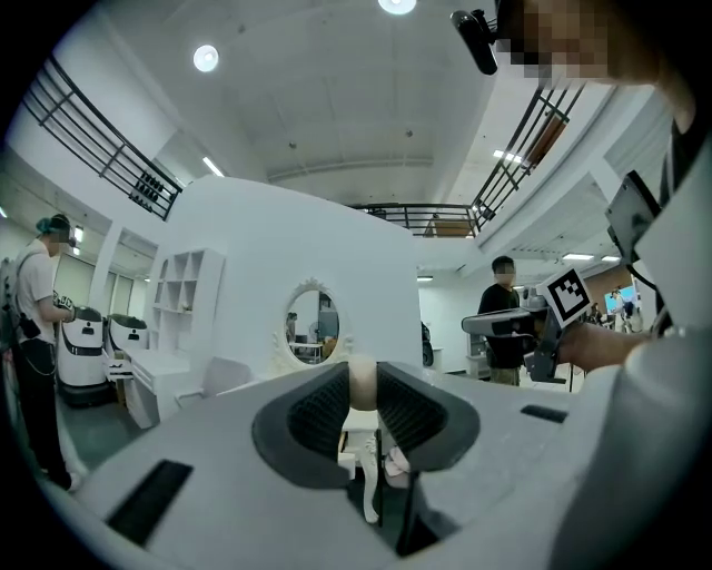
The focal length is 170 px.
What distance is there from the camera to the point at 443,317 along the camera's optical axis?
3.952 metres

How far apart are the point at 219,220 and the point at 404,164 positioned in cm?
524.1

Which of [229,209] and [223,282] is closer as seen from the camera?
[223,282]

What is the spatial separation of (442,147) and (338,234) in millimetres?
4745

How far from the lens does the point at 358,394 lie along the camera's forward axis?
10.0 centimetres

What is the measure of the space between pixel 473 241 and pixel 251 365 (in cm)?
407.5

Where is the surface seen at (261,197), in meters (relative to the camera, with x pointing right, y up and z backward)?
(-1.146, 1.009, -1.713)

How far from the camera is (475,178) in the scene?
164.12 inches

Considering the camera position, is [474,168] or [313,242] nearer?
[313,242]

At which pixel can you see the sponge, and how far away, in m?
(364, 382), 0.101 m

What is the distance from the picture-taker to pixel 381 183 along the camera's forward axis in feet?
17.426

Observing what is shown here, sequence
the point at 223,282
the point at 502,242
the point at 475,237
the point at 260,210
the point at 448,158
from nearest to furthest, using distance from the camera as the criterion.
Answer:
the point at 223,282
the point at 260,210
the point at 502,242
the point at 475,237
the point at 448,158

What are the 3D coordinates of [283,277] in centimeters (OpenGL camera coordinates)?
(-65.7, 4.1, -139.1)

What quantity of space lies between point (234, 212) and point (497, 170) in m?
4.138

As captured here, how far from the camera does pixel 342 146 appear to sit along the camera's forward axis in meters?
4.077

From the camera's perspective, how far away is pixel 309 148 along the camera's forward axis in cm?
405.0

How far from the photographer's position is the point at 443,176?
4.327m

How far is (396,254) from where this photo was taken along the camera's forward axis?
1360mm
